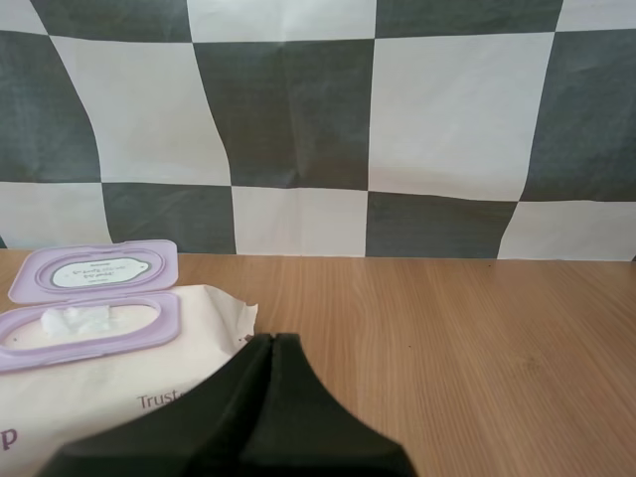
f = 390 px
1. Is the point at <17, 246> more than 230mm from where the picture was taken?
Yes
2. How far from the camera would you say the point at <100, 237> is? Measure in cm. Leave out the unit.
47
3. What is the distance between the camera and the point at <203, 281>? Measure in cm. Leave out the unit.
42
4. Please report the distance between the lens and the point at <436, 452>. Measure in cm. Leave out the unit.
24
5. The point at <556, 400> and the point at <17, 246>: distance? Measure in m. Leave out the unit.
0.61
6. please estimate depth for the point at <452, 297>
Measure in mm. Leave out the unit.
391
